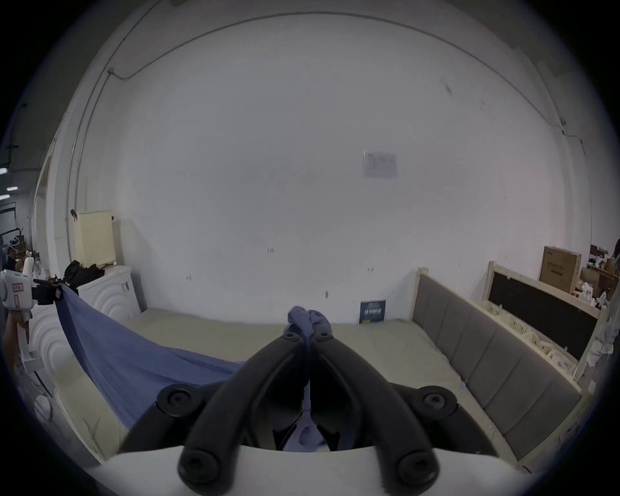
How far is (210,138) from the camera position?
0.98m

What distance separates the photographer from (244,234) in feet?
3.55

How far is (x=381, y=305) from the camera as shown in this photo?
1.13 meters

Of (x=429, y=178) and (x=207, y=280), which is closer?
(x=429, y=178)

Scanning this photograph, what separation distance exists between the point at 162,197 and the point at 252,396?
1.55 m

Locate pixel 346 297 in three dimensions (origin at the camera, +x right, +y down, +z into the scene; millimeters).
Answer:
(229, 313, 1127)

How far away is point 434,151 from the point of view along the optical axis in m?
0.95

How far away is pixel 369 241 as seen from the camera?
1.07 meters

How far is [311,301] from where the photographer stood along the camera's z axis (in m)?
1.14

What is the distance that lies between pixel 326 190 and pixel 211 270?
35.88 inches

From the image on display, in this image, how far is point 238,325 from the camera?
41.77 inches

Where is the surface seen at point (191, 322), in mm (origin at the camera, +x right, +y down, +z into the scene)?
(-810, 506, 1018)

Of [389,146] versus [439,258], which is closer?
[389,146]

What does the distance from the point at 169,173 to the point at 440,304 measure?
1.92 m

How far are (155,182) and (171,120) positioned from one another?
1.727ft

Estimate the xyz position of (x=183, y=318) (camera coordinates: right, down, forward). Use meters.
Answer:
(-0.900, 0.500, 1.039)

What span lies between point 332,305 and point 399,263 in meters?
0.51

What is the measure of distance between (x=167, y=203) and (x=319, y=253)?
1.16 meters

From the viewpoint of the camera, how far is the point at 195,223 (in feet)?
3.54

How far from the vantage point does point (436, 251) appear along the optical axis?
1063 millimetres

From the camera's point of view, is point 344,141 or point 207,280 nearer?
point 344,141
